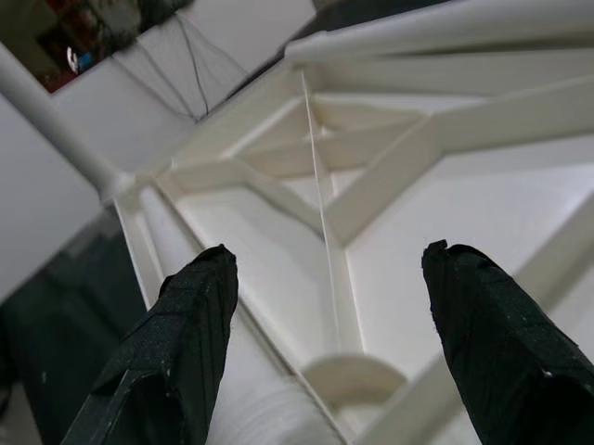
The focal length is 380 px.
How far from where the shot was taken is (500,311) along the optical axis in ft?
0.223

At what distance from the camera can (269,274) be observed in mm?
245

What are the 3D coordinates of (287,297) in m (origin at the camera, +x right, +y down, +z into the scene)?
(-0.005, 0.045, 0.223)

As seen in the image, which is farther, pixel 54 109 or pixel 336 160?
pixel 54 109

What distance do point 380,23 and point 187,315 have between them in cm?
35.6

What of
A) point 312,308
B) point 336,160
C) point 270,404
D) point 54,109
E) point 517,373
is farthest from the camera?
point 54,109

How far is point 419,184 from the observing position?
0.792ft

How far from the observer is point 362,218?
23.4cm

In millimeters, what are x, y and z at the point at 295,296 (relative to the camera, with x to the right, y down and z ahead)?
(0, 44, 220)

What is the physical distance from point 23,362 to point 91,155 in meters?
0.222

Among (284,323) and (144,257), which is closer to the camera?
(284,323)

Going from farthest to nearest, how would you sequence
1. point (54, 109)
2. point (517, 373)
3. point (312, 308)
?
point (54, 109) → point (312, 308) → point (517, 373)

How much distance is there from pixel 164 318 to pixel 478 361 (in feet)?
0.202

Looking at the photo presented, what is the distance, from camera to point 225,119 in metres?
0.466

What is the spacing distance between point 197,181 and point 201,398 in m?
0.347

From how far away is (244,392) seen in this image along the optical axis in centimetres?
15.1

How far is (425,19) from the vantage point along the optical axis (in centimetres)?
30.3

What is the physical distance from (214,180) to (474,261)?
0.331 meters

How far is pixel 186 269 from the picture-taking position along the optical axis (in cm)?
9.1

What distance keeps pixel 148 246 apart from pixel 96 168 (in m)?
0.167

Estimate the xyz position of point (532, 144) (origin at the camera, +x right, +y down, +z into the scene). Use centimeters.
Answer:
(14.0, -4.6, 22.1)

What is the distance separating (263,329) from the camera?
18.6 centimetres

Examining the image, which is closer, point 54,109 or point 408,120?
point 408,120
